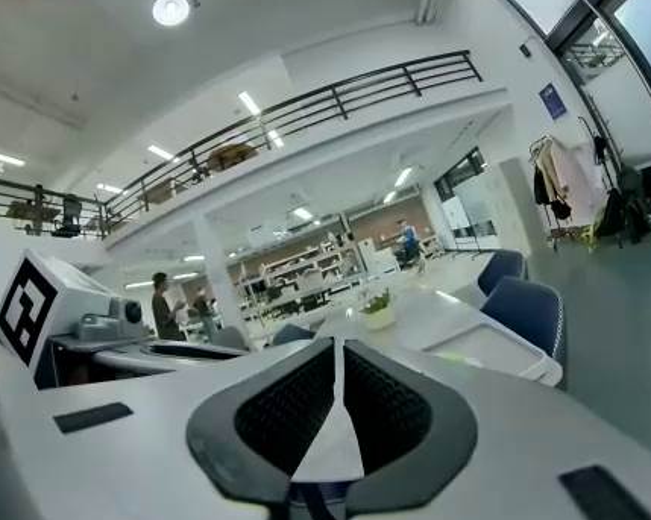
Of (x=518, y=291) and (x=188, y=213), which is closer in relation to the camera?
(x=518, y=291)

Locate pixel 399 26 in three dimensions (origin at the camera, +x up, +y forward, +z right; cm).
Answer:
(443.5, 297.0, 140.8)

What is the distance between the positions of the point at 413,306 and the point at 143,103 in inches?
226.92

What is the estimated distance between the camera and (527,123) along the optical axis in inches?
97.51

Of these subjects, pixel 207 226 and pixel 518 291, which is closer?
pixel 518 291

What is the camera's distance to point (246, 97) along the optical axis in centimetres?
413.7

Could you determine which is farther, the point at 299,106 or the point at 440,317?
the point at 299,106

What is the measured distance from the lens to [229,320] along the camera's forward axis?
3333 millimetres

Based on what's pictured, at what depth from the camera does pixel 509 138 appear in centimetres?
303.1

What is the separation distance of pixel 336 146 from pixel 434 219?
425.7 cm

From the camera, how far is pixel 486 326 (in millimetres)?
559

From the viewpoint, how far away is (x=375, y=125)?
2.89 metres

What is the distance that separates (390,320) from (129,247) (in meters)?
4.81

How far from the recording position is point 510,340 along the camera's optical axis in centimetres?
43.7

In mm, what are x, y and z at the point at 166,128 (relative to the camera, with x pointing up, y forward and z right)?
(2872, 4100, -3647)

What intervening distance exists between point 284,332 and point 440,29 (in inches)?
221.59

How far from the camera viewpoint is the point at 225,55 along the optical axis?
309.3cm

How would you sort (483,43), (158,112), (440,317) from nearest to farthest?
(440,317)
(483,43)
(158,112)

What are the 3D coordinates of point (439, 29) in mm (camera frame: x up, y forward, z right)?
(4403, 2855, 2198)

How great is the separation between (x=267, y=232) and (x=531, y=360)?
317.8cm

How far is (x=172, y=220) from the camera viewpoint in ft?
11.27

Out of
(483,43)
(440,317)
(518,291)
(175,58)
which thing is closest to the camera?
(518,291)

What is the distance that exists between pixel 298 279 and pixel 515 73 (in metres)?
4.56
